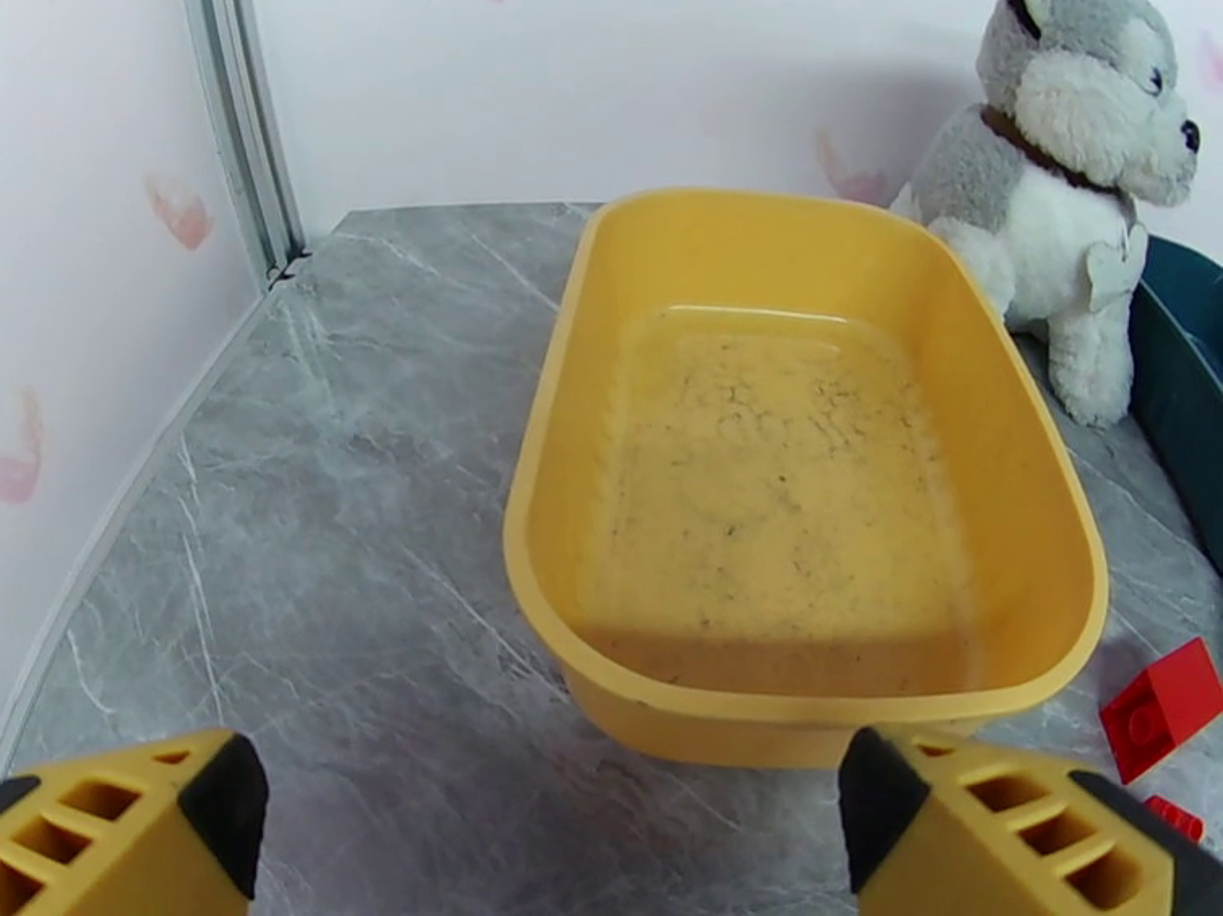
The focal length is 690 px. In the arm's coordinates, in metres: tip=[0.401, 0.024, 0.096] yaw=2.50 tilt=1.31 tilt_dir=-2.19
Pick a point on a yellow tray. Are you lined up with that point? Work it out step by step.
Yellow tray: pixel (802, 521)
Going straight down, the gripper lands at: (583, 876)
Gap right in the picture ≈ 0.080 m
Gap up in the picture ≈ 0.116 m
Picture right, in the arm's axes = (cos(yaw), sin(yaw)) = (cos(2.50), sin(2.50)) = (-0.801, 0.598)
Picture up, in the arm's axes = (-sin(yaw), cos(yaw)) = (-0.598, -0.801)
Move = gap right · picture right + gap up · picture up = 0.080 · (-0.801, 0.598) + 0.116 · (-0.598, -0.801) = (-0.133, -0.045) m
Goal = tip + move = (0.401, 0.024) + (-0.133, -0.045) = (0.268, -0.021) m
Length of the move = √((-0.133)² + (-0.045)²) = 0.140 m
Lined up (within 0.02 m)? 0.140 ≥ 0.02, so no
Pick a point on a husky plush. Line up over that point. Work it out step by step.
Husky plush: pixel (1030, 179)
Going straight down, the gripper lands at: (583, 876)
Gap right in the picture ≈ 0.196 m
Gap up in the picture ≈ 0.194 m
Picture right, in the arm's axes = (cos(yaw), sin(yaw)) = (cos(2.50), sin(2.50)) = (-0.801, 0.598)
Picture up, in the arm's axes = (-sin(yaw), cos(yaw)) = (-0.598, -0.801)
Move = gap right · picture right + gap up · picture up = 0.196 · (-0.801, 0.598) + 0.194 · (-0.598, -0.801) = (-0.273, -0.038) m
Goal = tip + move = (0.401, 0.024) + (-0.273, -0.038) = (0.128, -0.014) m
Length of the move = √((-0.273)² + (-0.038)²) = 0.276 m
Lined up before moving (within 0.02 m)? 0.276 ≥ 0.02, so no
